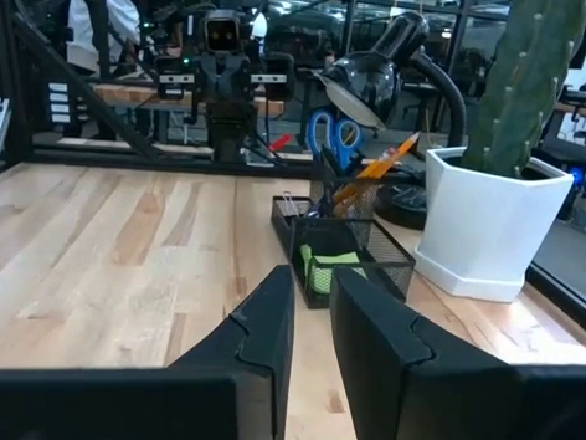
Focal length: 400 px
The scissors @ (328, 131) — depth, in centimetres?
54.0
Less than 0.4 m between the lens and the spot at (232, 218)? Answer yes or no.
No
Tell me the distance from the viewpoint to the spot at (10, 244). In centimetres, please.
43.5
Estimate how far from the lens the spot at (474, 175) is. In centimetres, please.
39.2
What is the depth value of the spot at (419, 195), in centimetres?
65.2
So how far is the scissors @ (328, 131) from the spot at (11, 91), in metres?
0.520
